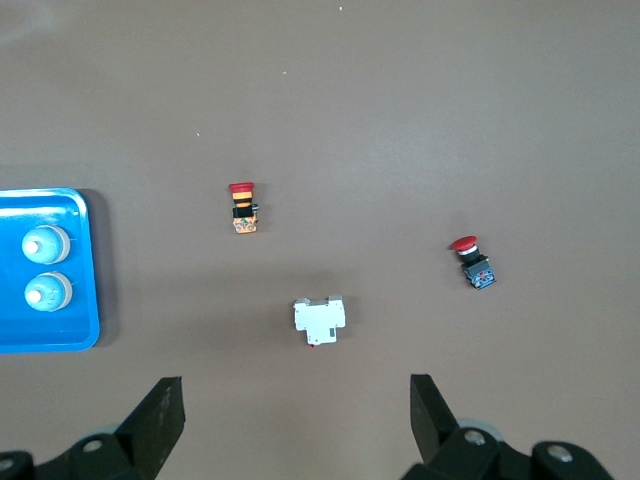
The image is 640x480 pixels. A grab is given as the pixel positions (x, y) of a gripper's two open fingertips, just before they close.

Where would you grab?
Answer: [[229, 209], [265, 206]]

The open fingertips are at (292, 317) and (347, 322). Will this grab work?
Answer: Yes

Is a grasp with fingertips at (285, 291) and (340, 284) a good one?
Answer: No

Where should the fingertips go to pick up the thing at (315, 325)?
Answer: [[293, 320], [348, 314]]

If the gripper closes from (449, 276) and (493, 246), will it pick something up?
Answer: Yes

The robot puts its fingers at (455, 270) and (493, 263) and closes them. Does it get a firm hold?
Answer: Yes

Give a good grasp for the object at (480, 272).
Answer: [[454, 268], [489, 253]]

